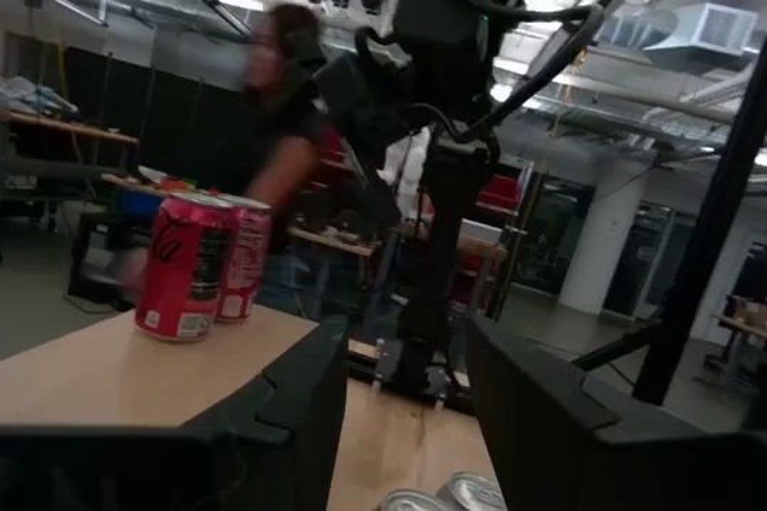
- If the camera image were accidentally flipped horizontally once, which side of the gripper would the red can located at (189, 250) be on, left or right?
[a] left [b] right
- [b]
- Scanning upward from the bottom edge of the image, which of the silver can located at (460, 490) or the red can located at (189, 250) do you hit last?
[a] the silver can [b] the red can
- [b]
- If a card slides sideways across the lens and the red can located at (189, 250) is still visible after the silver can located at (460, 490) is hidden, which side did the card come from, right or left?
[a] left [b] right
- [b]
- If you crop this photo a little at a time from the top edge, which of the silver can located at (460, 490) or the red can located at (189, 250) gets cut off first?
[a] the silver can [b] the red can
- [b]
